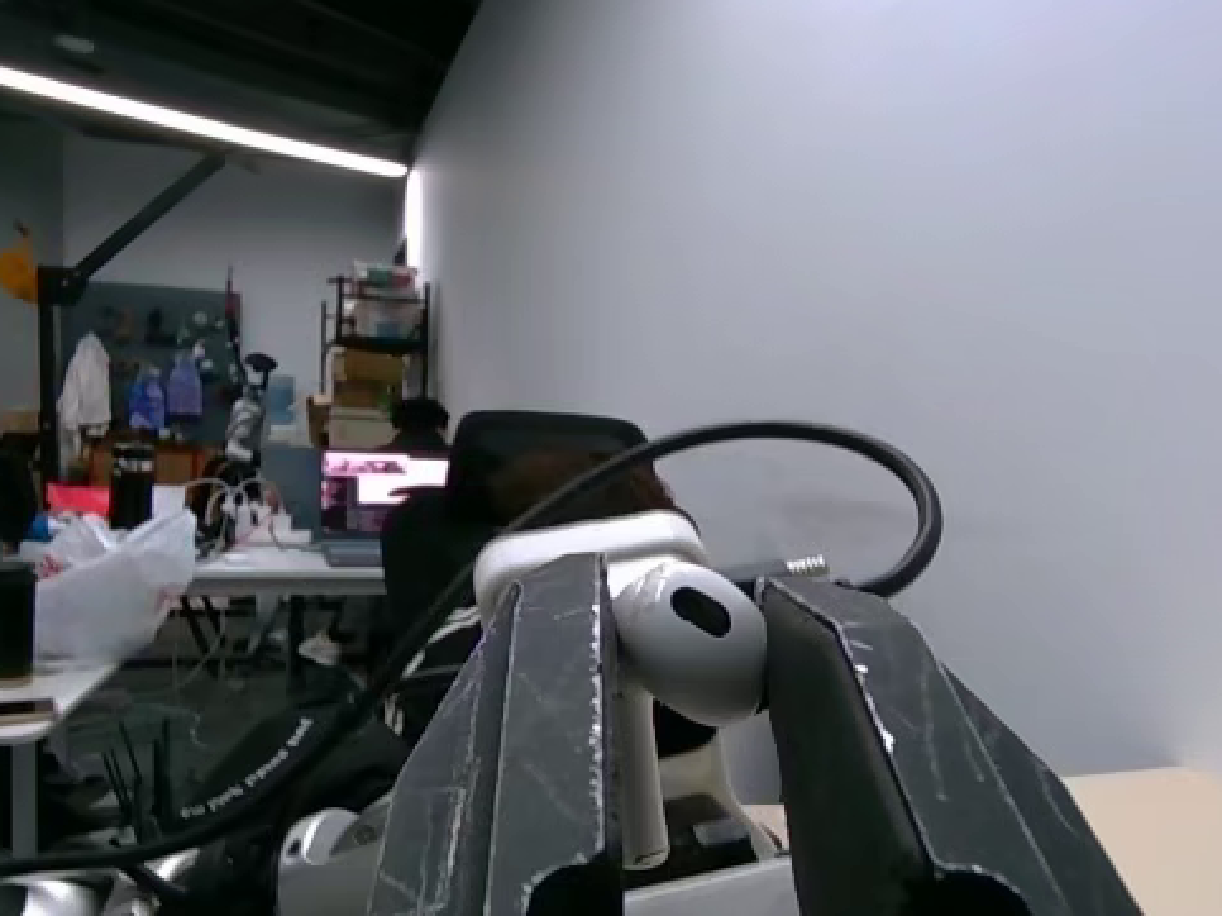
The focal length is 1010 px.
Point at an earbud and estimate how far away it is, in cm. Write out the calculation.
Pixel: (689, 628)
Endpoints: (655, 568), (740, 718)
Span in the image = √((740 − 655)² + (718 − 568)²) = 172 px
Actual span ≈ 1.7 cm
Depth = focal length × actual span ÷ span in the image = 1010 × 1.7 ÷ 172 = 10.0 cm
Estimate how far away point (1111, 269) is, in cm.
93.1
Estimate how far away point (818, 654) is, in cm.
8.0
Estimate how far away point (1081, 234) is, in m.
0.970
